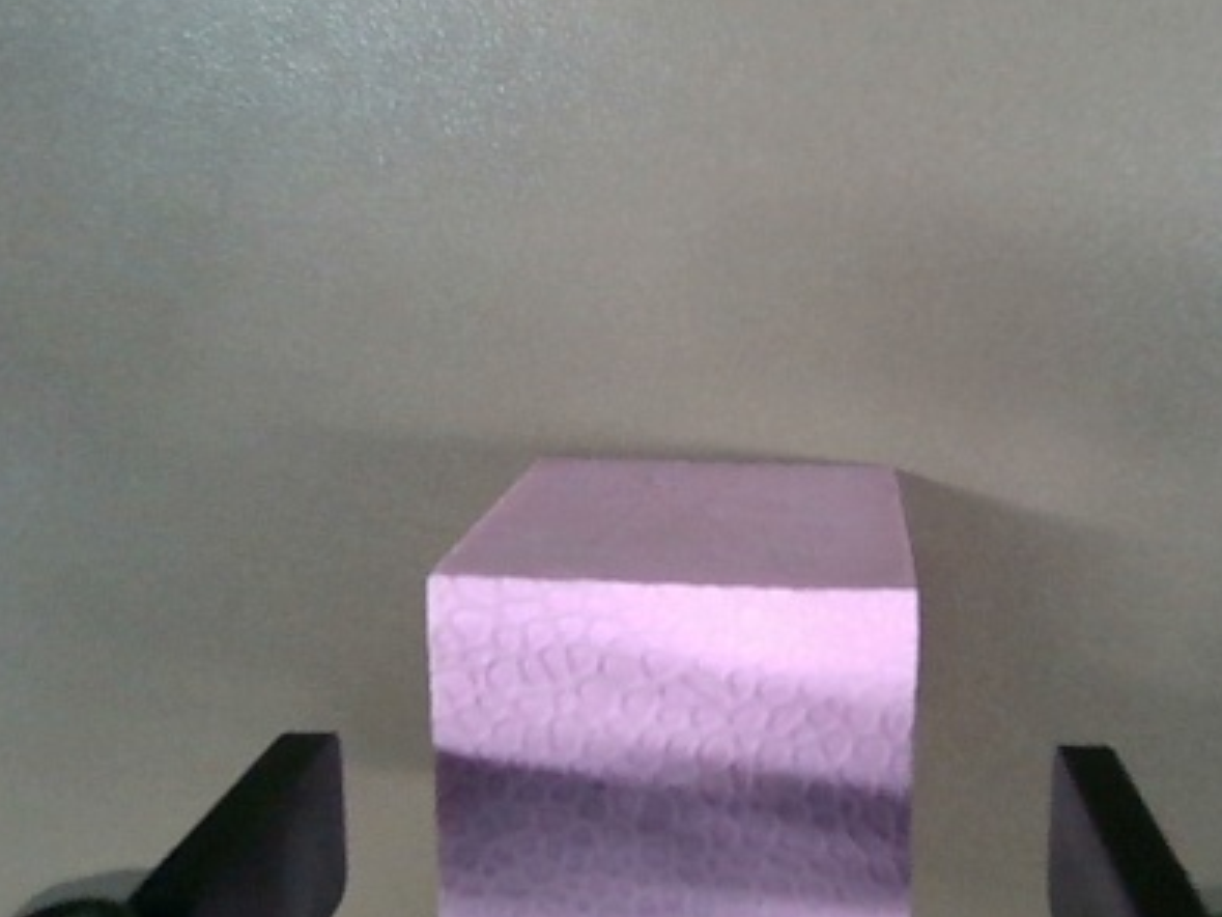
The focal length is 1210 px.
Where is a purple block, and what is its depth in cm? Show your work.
Pixel: (673, 638)
Endpoints: (435, 746), (908, 758)
Apparent size = √((908 - 435)² + (758 - 746)²) = 473 px
Actual size ≈ 5.7 cm
Distance = focal length · actual size / apparent size = 1210 · 5.7 / 473 = 14.6 cm
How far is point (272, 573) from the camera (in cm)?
20.9
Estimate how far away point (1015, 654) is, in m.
0.204
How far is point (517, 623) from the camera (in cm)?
14.2
